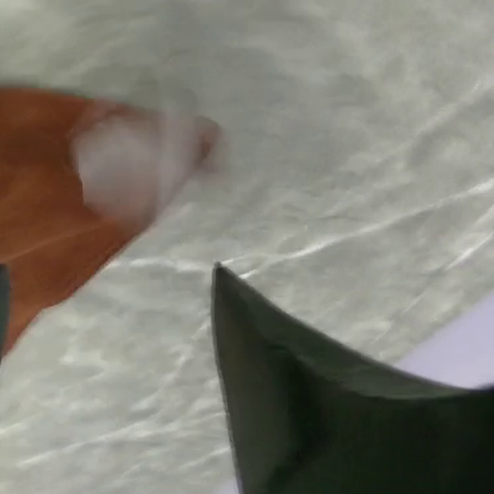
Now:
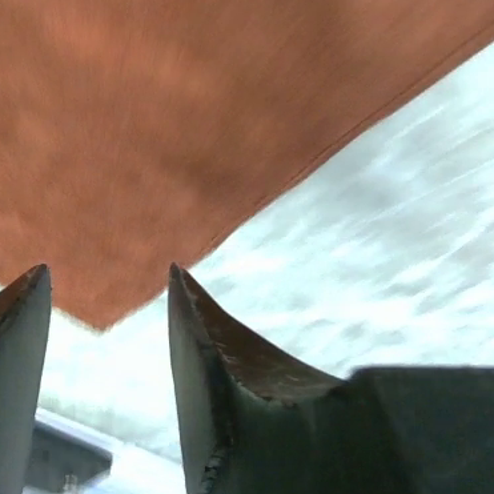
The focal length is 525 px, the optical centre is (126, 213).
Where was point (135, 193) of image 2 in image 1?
out of view
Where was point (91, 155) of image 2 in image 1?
out of view
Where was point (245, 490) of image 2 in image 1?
on the gripper
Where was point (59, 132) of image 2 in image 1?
out of view
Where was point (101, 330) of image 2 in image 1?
out of view
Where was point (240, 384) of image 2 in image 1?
on the gripper
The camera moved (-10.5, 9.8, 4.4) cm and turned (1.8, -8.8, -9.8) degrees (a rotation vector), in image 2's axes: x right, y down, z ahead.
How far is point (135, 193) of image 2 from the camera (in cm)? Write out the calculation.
In image 1: out of view, so can't triangulate
Depth by eye ≈ 23.0 cm
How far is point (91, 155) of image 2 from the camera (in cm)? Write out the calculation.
In image 1: out of view, so can't triangulate
Depth by eye ≈ 21.8 cm
